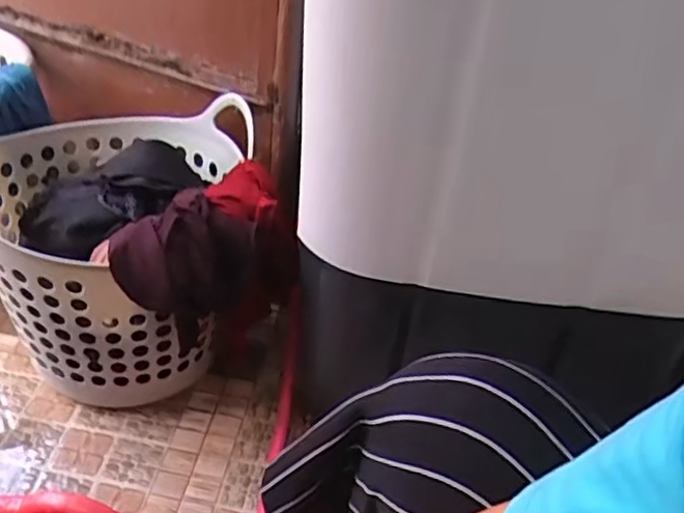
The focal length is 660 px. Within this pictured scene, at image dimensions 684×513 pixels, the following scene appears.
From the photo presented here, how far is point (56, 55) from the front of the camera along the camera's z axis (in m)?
1.061

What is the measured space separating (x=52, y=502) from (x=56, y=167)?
0.625 meters

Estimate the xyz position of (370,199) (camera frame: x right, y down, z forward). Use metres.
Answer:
(0.028, -0.056, 0.682)

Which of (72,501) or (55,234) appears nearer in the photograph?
(72,501)

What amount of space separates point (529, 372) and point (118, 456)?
681mm

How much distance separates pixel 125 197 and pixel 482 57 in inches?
20.93

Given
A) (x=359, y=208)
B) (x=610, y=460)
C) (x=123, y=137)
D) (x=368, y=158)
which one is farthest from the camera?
(x=123, y=137)

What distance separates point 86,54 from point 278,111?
13.12 inches

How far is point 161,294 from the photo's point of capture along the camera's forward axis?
0.730 m

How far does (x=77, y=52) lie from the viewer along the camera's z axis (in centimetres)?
103.9

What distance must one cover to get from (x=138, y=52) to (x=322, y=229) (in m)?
0.462

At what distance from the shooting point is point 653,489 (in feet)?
0.781

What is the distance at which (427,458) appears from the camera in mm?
385

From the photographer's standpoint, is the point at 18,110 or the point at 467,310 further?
the point at 18,110

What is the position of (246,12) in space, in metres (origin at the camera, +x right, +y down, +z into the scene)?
(-0.134, -0.331, 0.938)

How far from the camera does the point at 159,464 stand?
89.1 centimetres

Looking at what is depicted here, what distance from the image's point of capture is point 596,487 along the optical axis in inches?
10.56

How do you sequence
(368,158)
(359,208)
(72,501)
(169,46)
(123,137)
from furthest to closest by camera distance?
(169,46) > (123,137) > (359,208) > (368,158) > (72,501)

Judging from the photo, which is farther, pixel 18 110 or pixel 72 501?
pixel 18 110

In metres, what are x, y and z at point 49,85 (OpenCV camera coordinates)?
(-0.499, -0.288, 1.130)

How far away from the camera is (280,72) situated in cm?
92.3

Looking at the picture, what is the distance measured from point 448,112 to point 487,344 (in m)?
0.323

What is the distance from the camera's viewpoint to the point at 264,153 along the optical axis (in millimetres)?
1005
